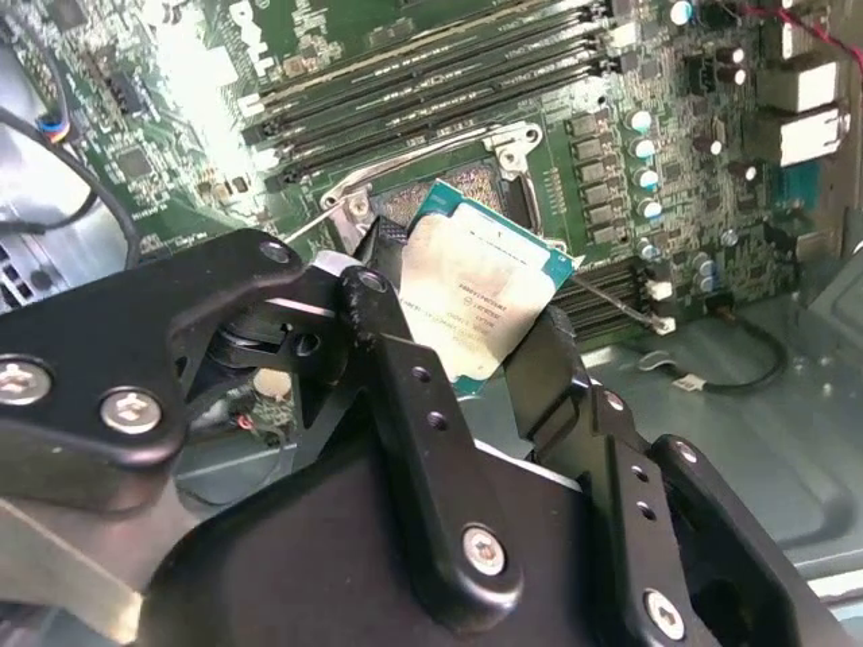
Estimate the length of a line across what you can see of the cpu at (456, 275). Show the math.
Physical span ~ 4.3 cm
Opposite edges: (406, 235), (526, 331)
Span in the image = sqrt((526 - 406)**2 + (331 - 235)**2) = 154 px
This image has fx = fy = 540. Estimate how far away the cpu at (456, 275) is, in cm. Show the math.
Depth = focal length * physical span / span in the image = 540 * 4.3 / 154 = 15.1 cm
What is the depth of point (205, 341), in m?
0.09
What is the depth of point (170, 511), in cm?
6.4
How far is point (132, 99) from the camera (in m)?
0.22
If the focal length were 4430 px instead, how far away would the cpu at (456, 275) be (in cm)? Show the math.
Depth = focal length * physical span / span in the image = 4430 * 4.3 / 154 = 123.7 cm
